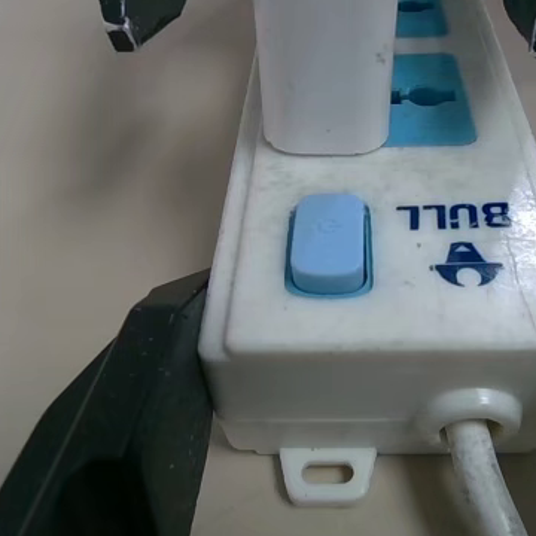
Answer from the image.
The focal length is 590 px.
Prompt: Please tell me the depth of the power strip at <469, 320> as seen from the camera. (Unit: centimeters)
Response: Roughly 8.1 centimeters

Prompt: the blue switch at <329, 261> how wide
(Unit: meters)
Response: Roughly 0.012 meters

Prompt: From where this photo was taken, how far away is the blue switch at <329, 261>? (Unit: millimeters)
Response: Roughly 85 millimeters

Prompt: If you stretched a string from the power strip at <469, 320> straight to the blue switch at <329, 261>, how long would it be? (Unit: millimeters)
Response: Roughly 21 millimeters

